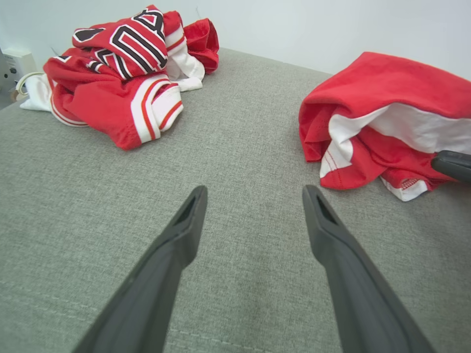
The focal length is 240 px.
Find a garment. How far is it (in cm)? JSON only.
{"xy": [403, 92], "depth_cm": 16.2}
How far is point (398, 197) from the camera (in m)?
0.20
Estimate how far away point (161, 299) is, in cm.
6.4
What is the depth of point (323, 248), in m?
0.08
